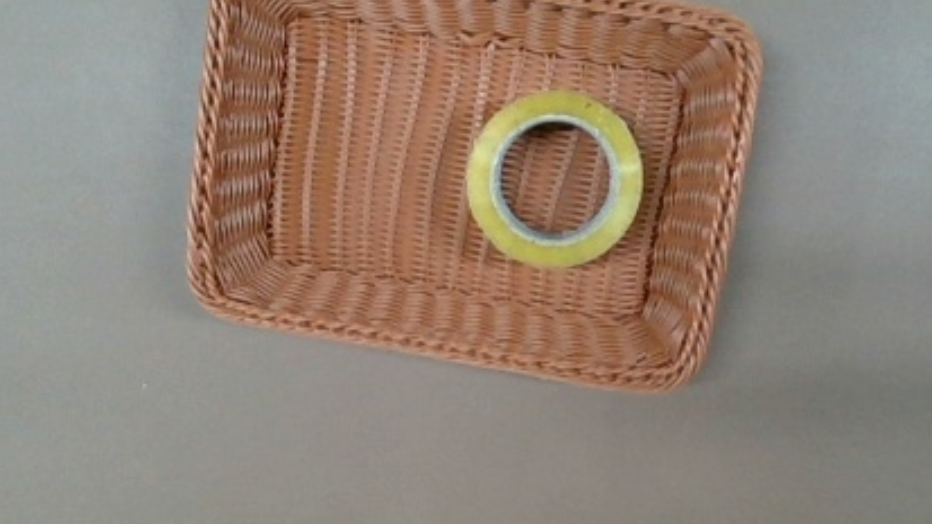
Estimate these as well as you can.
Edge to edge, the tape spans 11 centimeters.
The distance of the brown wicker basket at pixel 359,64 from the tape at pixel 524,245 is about 17 centimeters.
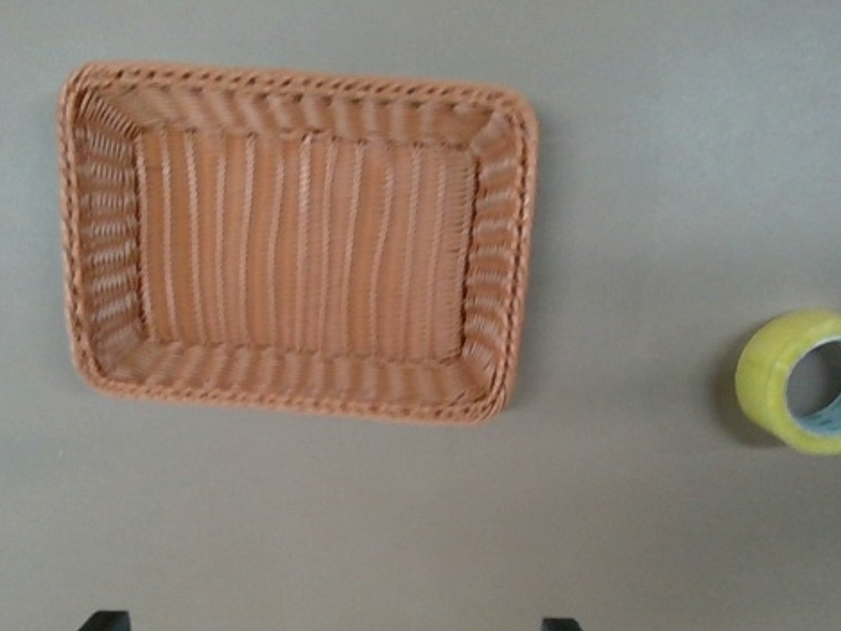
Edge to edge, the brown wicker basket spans 24 centimeters.
